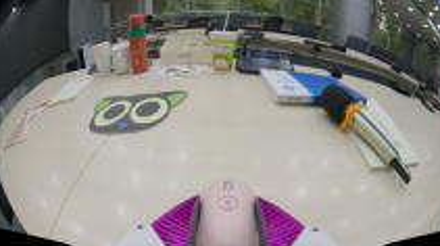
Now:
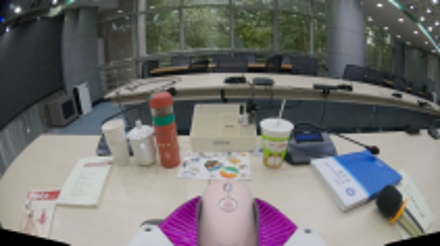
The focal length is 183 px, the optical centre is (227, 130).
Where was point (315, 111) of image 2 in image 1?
hidden
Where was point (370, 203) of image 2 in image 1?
[316, 107]
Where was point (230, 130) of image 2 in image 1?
[194, 47]
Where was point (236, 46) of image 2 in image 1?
[241, 10]
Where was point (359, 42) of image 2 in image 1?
[365, 19]
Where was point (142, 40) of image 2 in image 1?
[149, 2]
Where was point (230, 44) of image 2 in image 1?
[235, 8]
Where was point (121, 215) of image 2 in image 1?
[89, 99]
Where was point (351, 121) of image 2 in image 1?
hidden
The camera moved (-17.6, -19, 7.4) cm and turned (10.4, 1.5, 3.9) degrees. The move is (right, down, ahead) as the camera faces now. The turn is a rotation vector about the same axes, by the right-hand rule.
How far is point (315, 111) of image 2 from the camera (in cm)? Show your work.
In image 1: hidden, so can't triangulate
Estimated depth ≈ 233.8 cm
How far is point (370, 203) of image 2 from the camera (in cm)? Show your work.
In image 1: (316, 107)
Lens distortion: too large to triangulate
Estimated depth ≈ 34.2 cm
